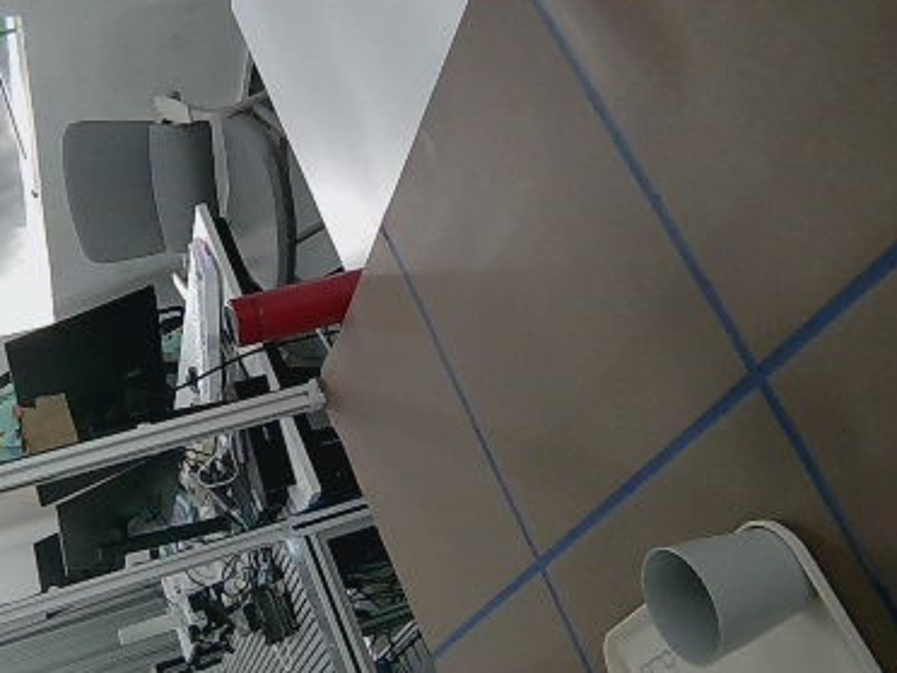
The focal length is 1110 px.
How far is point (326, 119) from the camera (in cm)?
155.6
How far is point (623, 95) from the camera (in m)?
0.76
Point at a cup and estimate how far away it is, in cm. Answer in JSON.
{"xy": [722, 589], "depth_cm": 67.4}
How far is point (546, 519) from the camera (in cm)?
102.6
